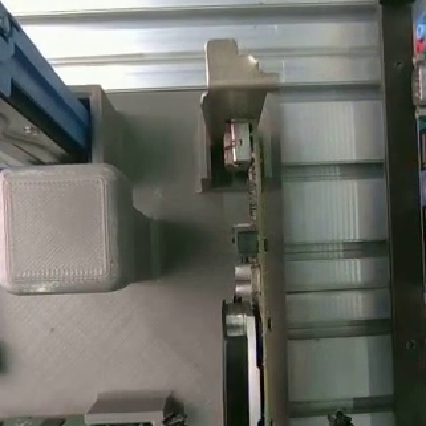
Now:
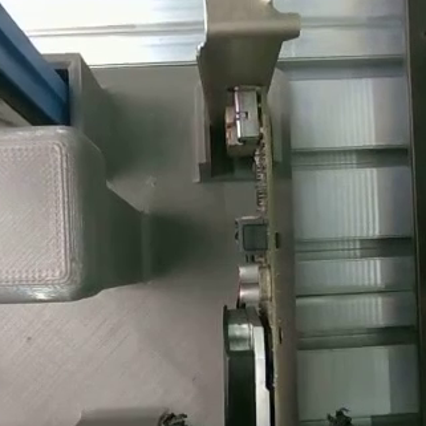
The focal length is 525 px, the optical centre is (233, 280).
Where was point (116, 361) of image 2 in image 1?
[128, 349]
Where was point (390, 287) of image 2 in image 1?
[369, 284]
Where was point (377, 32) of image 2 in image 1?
[357, 60]
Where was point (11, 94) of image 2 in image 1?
[47, 126]
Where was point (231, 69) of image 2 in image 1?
[228, 108]
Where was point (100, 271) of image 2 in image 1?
[127, 269]
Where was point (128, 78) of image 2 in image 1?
[138, 102]
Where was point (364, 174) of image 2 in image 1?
[346, 185]
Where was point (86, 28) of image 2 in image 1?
[102, 57]
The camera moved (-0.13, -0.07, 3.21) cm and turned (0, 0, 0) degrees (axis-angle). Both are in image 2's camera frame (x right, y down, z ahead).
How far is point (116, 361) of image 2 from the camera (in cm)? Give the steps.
Same point in image 1: (128, 349)
Lens distortion: small
Corrected for the turn = (128, 349) rotated by (0, 0, 0) degrees = (128, 349)
Shift in x = 128 - 116 = 12 px
Pixels from centre = 128 - 233 = -105 px
Depth = (focal length × move right - pixels from centre × move ahead) / shift = (525 × (-0.13) - (-105) × 3.21) / 12 = (-68.25 - (-337.05)) / 12 = 268.8 / 12 = 22.4 cm
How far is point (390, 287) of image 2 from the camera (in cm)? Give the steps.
Same point in image 1: (369, 284)
Lens distortion: small
Corrected for the turn = (369, 284) rotated by (0, 0, 0) degrees = (369, 284)
Shift in x = 369 - 390 = -21 px
Pixels from centre = 369 - 233 = 136 px
Depth = (focal length × move right - pixels from centre × move ahead) / shift = (525 × (-0.13) - 136 × 3.21) / (-21) = (-68.25 - 436.56) / (-21) = -504.81 / (-21) = 24.0 cm
